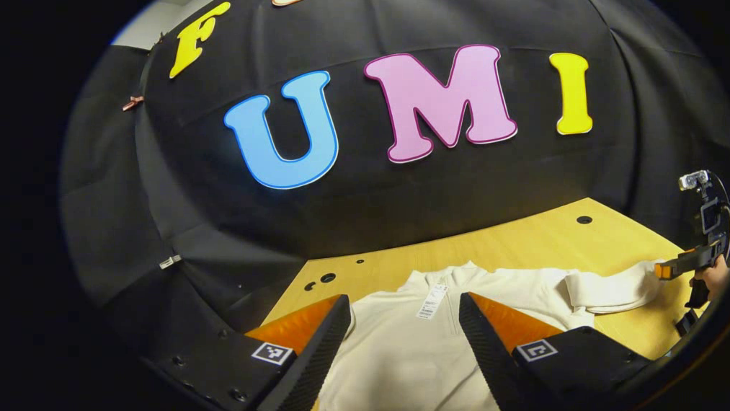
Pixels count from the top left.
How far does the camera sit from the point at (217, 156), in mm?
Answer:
It's roughly 607 millimetres from the lens.
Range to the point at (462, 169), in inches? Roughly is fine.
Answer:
Its depth is about 22 inches.
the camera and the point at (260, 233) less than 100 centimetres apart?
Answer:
Yes.
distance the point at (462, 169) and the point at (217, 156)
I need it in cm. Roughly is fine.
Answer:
Around 74 centimetres, point to point.
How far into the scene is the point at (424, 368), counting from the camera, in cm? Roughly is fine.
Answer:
Depth: 28 centimetres.
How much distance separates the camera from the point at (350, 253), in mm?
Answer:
The point at (350, 253) sits about 779 millimetres away.
